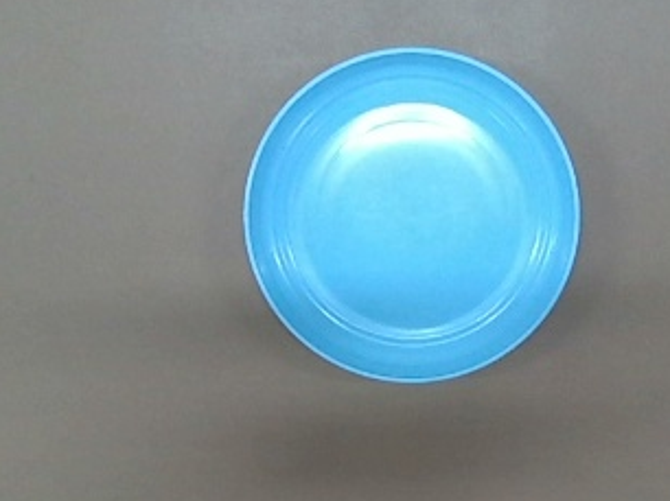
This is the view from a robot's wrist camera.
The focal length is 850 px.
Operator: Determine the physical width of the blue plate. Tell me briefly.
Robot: About 19.7 cm, judging by the image.
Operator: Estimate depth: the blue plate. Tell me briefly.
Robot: Close to 51.9 cm.
